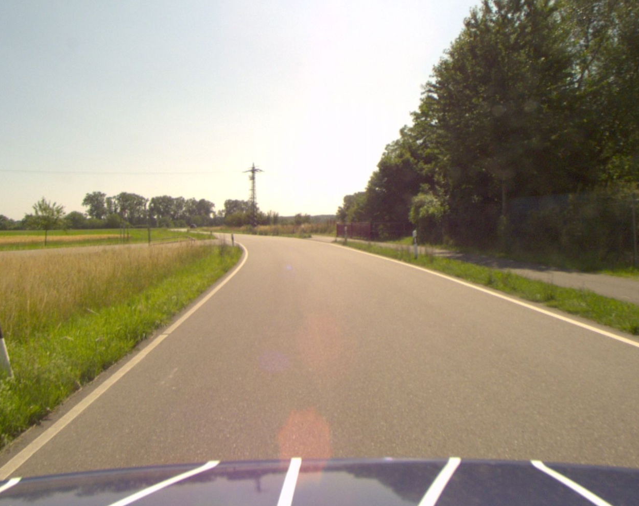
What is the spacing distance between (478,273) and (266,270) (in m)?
6.97

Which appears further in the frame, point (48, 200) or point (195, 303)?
point (48, 200)

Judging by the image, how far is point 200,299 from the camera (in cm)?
1029

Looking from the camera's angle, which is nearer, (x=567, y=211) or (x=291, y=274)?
(x=291, y=274)

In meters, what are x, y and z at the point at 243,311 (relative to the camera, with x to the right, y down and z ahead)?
(-1.45, 1.10, 8.90)

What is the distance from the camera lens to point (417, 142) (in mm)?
40474

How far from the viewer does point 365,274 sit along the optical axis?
14.2 m

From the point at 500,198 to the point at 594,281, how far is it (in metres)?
17.7

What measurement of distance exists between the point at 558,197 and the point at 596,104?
14.1ft

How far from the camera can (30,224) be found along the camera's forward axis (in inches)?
1545

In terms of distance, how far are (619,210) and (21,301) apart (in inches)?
690

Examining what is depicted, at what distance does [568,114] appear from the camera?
21.5 meters

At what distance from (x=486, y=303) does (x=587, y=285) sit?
3476 millimetres

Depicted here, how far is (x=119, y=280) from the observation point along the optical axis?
10.8 metres

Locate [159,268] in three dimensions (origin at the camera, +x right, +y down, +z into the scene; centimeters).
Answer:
(-503, 48, 1454)

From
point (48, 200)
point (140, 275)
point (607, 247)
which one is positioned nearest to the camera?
point (140, 275)

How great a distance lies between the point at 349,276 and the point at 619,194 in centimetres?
988

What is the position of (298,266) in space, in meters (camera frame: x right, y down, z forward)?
(-0.77, 0.49, 17.03)

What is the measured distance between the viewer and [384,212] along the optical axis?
34448 millimetres

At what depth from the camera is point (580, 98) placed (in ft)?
65.5

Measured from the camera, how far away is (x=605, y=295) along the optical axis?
381 inches

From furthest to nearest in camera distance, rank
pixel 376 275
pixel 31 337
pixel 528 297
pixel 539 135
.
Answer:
pixel 539 135 > pixel 376 275 > pixel 528 297 > pixel 31 337
